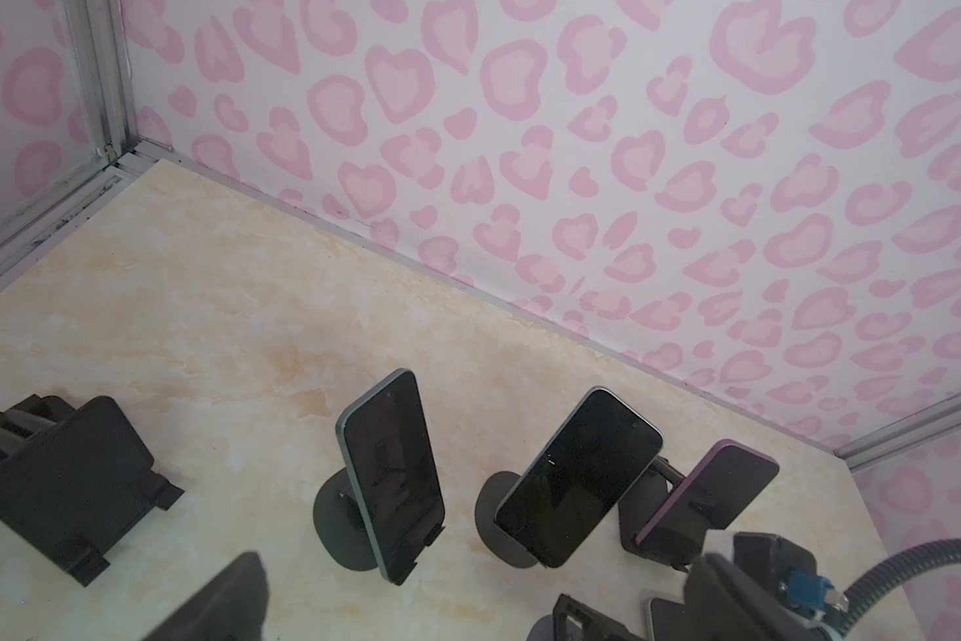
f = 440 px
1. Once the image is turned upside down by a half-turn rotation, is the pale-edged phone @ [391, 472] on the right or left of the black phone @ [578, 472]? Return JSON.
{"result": "right"}
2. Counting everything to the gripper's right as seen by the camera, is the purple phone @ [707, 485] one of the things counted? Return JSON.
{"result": "yes"}
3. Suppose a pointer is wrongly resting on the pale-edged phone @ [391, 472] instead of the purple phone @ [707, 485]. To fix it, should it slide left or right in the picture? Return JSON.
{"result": "right"}
